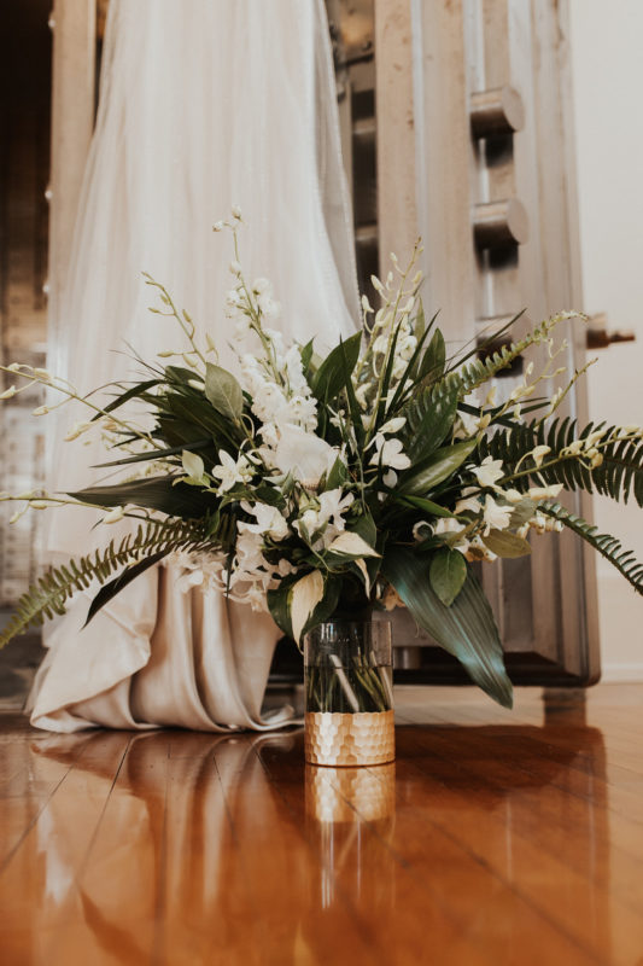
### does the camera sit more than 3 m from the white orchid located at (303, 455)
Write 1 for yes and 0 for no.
0

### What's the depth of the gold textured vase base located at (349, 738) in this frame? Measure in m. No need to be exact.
1.6 m

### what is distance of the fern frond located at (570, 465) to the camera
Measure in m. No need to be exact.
1.7 m

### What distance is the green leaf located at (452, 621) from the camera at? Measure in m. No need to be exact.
1.5 m

